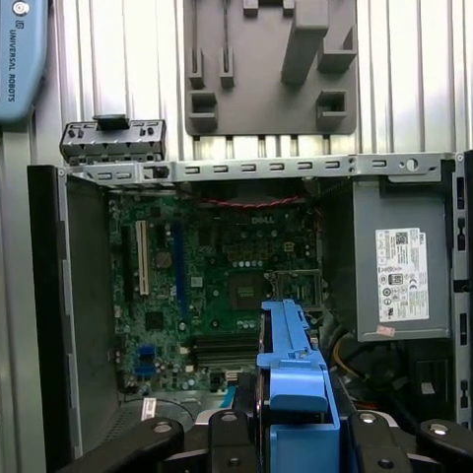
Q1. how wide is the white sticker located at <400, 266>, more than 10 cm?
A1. no

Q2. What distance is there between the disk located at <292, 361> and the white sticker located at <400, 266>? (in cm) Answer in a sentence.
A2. The distance of the disk located at <292, 361> from the white sticker located at <400, 266> is about 21.8 cm.

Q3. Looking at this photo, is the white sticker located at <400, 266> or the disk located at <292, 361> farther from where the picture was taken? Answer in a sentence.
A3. Measured from the camera, the farther of the white sticker located at <400, 266> and the disk located at <292, 361> is the white sticker.

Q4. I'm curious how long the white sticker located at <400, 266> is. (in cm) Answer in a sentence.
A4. Physically, the white sticker located at <400, 266> is about 7.7 cm in length.

